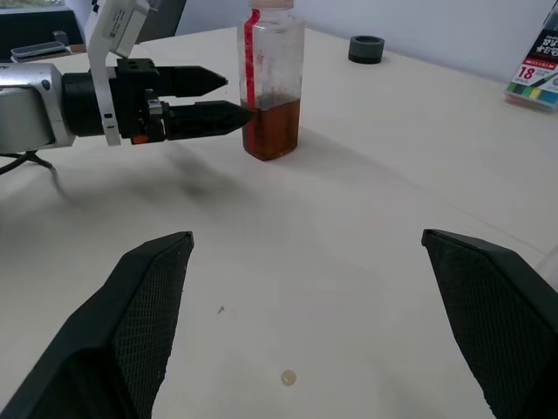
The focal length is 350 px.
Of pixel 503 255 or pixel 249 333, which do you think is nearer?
pixel 503 255

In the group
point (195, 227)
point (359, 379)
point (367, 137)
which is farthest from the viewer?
point (367, 137)

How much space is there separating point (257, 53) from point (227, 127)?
7.2 centimetres

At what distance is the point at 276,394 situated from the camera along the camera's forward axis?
0.184 metres

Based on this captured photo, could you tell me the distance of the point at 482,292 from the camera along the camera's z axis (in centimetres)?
7.4

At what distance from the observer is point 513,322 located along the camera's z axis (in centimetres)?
6.5

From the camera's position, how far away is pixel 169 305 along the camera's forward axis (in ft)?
0.267

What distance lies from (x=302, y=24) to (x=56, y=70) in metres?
0.216

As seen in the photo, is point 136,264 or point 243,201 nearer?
point 136,264

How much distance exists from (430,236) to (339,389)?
0.412ft

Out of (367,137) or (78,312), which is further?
(367,137)

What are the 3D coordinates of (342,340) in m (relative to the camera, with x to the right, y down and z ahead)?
(0.041, 0.080, 0.209)

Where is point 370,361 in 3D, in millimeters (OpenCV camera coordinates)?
(55, 88, 198)

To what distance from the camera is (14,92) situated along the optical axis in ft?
0.776

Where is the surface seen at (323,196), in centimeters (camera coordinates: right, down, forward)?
(4.5, -1.2, 32.4)

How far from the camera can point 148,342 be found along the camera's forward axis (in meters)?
0.068

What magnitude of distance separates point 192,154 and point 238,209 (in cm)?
11.1

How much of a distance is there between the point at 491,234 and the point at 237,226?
0.215m

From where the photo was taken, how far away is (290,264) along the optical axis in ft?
0.844

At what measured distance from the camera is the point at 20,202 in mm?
302

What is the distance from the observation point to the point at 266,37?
30.1cm

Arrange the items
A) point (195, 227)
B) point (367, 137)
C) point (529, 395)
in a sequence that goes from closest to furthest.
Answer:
point (529, 395) < point (195, 227) < point (367, 137)

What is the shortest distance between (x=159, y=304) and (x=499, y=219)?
32.3 cm
